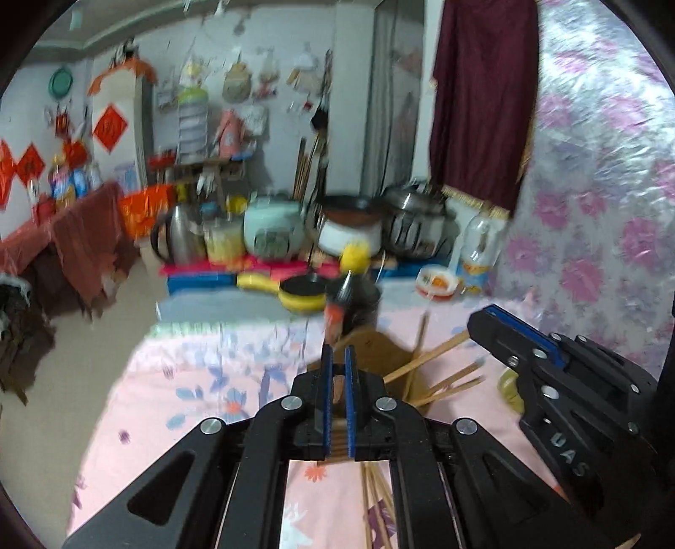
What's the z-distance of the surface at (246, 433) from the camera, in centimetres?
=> About 6.5 cm.
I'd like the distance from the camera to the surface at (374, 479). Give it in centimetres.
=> About 28.7 cm.
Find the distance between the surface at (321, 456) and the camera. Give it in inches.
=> About 2.6 in.
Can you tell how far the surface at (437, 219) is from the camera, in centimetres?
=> About 86.4 cm.
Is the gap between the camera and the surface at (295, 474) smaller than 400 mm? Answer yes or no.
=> Yes.
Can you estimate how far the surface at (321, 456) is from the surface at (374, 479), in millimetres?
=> About 312 mm.
